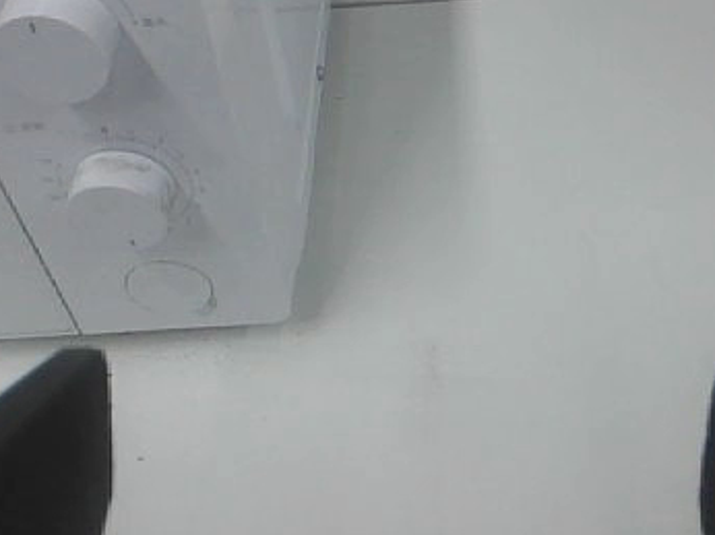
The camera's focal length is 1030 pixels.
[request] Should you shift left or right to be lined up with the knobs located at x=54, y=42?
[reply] left
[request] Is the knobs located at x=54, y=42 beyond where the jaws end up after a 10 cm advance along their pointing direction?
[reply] yep
